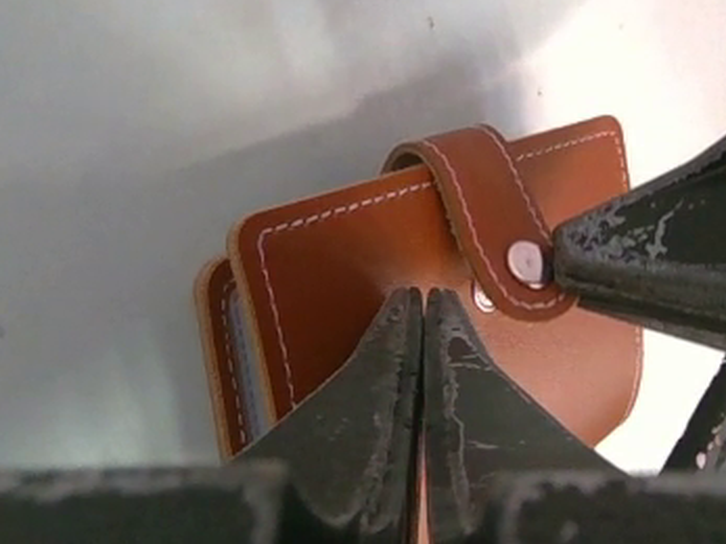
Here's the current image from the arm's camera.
Prompt: What's the depth of the spot at (x=371, y=55) in this frame, in inches?
Response: about 6.6 in

Prompt: depth of the spot at (x=695, y=277)
In inches, please.
Response: about 5.5 in

Prompt: Could you check which is nearer to the camera, the spot at (x=15, y=15) or the spot at (x=325, y=465)?
Response: the spot at (x=325, y=465)

Prompt: Given the spot at (x=603, y=82) and the spot at (x=381, y=124), return the one farther from the camera.
Response: the spot at (x=603, y=82)

Prompt: What's the depth to the spot at (x=586, y=390), in inches?
Response: about 7.5 in

Prompt: Work out how far the spot at (x=325, y=465) is from the spot at (x=381, y=124). In inches, please.
Response: about 4.1 in

